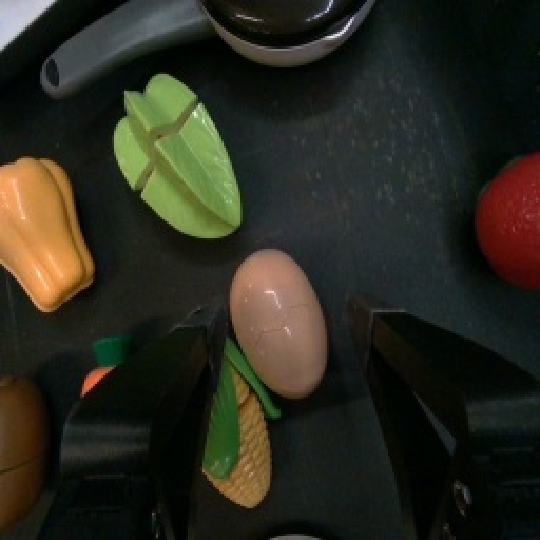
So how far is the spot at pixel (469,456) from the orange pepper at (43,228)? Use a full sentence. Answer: Measured point to point, the spot at pixel (469,456) and the orange pepper at (43,228) are 20.3 cm apart.
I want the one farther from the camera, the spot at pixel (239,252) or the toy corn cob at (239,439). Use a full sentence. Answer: Looking at the spot at pixel (239,252) and the toy corn cob at (239,439), the one further back is the spot at pixel (239,252).
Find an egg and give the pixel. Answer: (279,321)
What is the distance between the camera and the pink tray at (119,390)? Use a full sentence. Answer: No pink tray in view, so I can't say.
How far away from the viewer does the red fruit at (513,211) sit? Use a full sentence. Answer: The distance between the lens and the red fruit at (513,211) is 14.4 cm.
